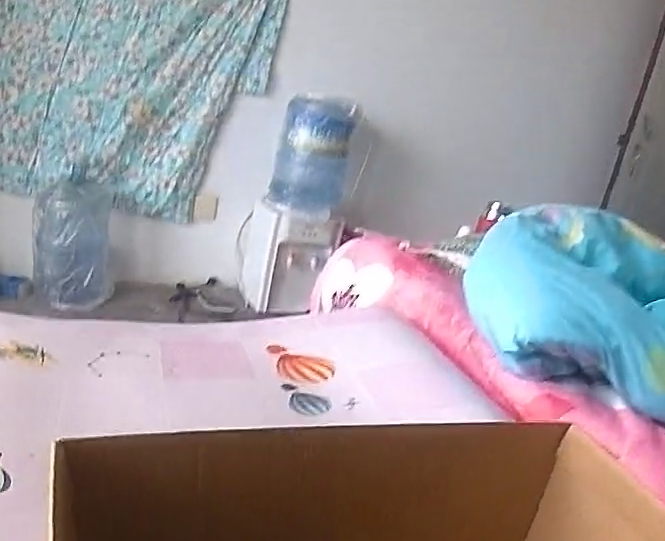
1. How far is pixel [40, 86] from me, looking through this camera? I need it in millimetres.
About 1750 millimetres from the camera.
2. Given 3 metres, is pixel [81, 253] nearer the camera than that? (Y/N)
Y
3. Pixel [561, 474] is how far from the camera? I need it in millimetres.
Close to 335 millimetres.
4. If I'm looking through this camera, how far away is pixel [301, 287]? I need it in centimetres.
It's 204.7 centimetres away.
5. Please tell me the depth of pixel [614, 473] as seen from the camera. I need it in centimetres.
Around 29.5 centimetres.
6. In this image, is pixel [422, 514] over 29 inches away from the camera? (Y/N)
N
